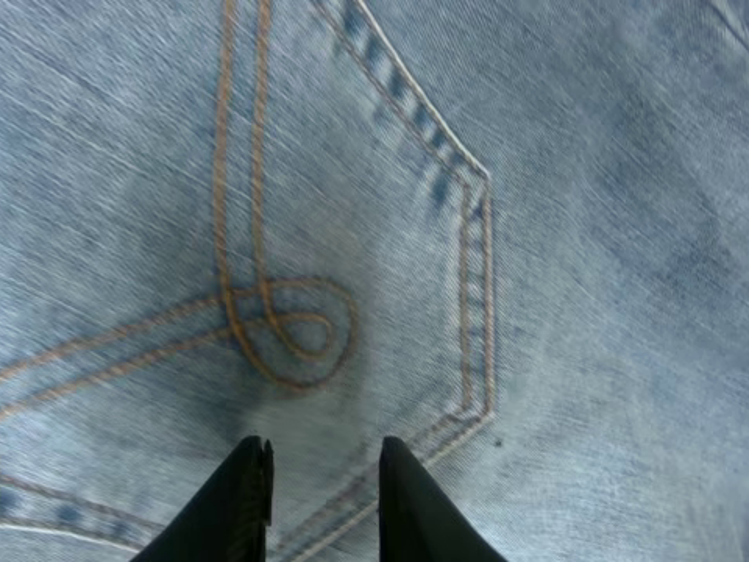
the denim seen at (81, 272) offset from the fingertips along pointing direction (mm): 13
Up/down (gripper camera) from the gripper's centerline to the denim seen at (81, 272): up
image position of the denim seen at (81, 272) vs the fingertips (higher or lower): higher
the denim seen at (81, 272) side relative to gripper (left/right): left
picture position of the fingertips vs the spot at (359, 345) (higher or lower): lower
